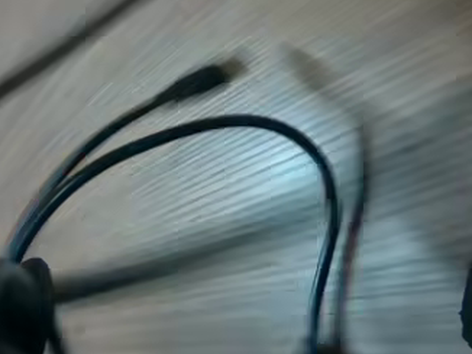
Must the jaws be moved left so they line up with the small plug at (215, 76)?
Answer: yes
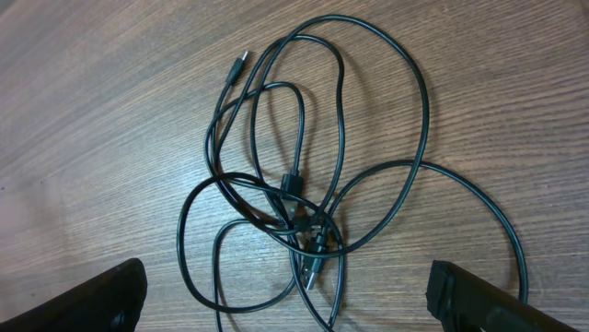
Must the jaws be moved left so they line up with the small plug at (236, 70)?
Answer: yes
